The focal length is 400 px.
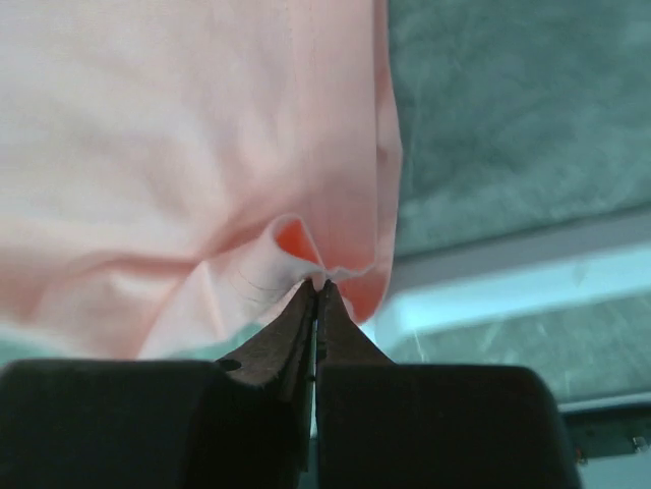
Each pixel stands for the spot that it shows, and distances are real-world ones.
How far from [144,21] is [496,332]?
21.5cm

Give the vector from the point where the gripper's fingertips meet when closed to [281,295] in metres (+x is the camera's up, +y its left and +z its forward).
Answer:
(-0.003, 0.016, 0.014)

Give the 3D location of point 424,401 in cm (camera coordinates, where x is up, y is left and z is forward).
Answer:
(-1.3, -0.7, 3.2)

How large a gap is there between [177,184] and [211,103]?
0.109ft

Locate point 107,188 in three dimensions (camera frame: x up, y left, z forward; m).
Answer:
(0.019, 0.081, 0.141)

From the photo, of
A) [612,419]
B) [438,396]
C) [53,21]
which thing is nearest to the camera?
[438,396]

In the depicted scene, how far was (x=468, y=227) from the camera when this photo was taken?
0.173 m

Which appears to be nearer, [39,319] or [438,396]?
[438,396]

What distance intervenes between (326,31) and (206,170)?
0.202 feet

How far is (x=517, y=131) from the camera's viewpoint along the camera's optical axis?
14.4 centimetres

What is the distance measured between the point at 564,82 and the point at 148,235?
0.525 ft

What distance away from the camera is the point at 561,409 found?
28.4 centimetres

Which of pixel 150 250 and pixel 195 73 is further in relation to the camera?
pixel 150 250

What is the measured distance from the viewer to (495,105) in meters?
0.138

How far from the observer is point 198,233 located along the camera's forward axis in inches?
6.19

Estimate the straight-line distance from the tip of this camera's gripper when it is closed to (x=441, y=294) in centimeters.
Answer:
5.7

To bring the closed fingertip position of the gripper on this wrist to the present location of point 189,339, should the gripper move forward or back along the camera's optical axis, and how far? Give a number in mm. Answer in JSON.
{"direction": "forward", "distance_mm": 26}

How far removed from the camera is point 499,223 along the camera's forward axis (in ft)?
0.565

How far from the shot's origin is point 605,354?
9.46 inches

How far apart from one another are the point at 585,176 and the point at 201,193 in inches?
5.86

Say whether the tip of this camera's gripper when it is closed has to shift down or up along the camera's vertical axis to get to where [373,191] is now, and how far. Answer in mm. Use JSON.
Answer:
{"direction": "up", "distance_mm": 38}

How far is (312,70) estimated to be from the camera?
0.401ft

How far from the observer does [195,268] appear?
0.166 m

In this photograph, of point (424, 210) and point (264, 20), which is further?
point (424, 210)

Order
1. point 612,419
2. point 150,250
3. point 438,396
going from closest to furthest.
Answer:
point 438,396, point 150,250, point 612,419

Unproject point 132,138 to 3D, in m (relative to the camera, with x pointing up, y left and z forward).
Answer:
(0.035, 0.067, 0.133)

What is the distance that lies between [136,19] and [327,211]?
8.4cm
